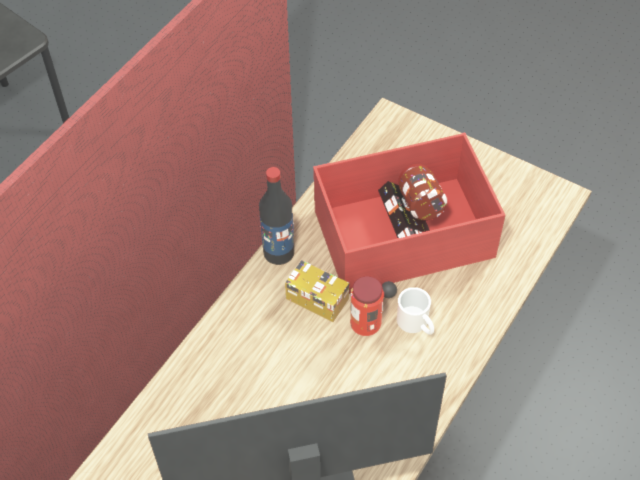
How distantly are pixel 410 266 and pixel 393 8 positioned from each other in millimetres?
2025

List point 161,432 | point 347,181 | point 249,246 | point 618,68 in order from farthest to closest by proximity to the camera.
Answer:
1. point 618,68
2. point 249,246
3. point 347,181
4. point 161,432

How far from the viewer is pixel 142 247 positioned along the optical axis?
104.29 inches

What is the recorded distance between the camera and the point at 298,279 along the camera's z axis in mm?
2358

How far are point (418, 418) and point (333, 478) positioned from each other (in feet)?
1.059

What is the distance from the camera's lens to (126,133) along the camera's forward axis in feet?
7.685

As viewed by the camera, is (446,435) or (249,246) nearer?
(446,435)

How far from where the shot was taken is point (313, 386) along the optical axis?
7.466 feet

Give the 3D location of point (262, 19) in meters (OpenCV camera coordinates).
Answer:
(-0.149, -0.571, 2.667)

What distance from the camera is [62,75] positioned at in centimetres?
395.5

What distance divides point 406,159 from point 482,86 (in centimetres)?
151.4

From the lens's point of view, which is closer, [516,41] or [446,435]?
[446,435]

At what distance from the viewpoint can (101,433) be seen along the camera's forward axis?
292.7 centimetres

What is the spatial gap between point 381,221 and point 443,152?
226mm

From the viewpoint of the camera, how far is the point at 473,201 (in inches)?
99.33

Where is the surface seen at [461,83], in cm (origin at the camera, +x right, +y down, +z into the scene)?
(53.7, -59.4, 390.8)

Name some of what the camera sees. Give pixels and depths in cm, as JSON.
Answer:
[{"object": "jar", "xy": [366, 306], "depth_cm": 224.3}, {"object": "box", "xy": [317, 291], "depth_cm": 233.9}]

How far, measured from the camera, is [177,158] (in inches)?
102.42
